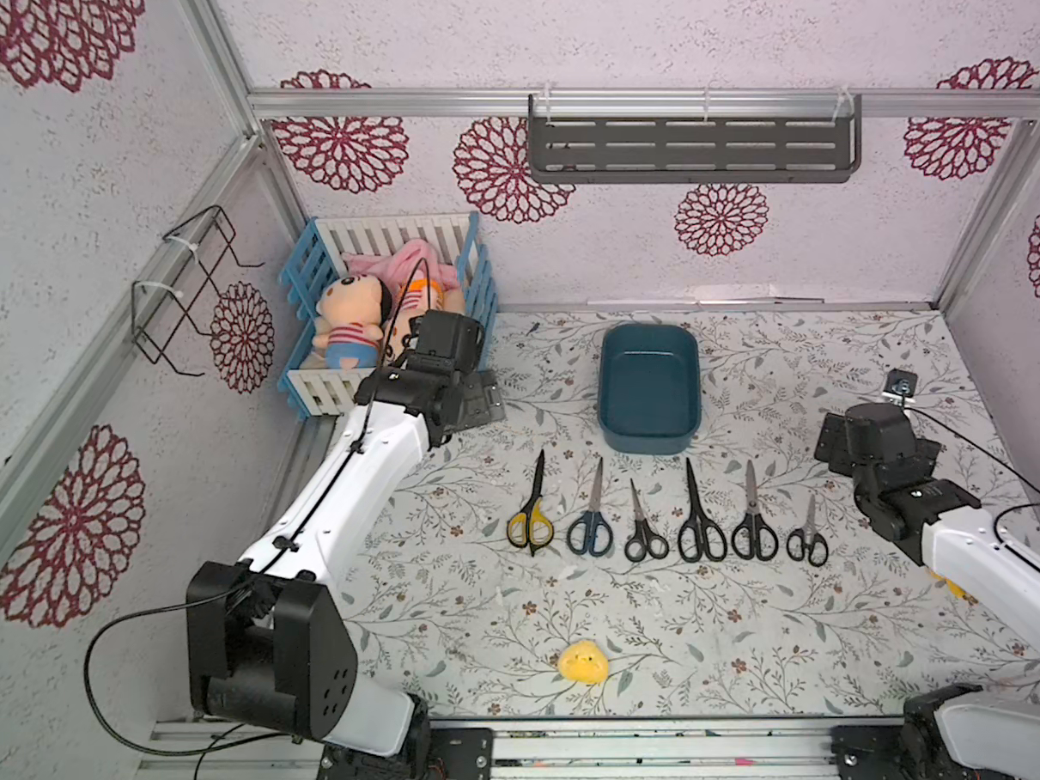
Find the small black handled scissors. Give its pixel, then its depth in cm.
(802, 542), 93.5 cm
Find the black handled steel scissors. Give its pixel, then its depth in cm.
(753, 536), 93.7 cm
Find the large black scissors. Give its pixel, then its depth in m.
(702, 538), 0.935 m
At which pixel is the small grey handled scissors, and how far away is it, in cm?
(658, 546), 93.1 cm
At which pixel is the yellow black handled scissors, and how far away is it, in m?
(531, 528), 0.950 m
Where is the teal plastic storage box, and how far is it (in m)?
(649, 376), 1.122 m
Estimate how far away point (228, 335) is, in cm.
94.2
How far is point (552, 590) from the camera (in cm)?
89.0
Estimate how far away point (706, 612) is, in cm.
87.4
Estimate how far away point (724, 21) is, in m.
0.89
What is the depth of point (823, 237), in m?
1.19
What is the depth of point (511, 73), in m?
0.95
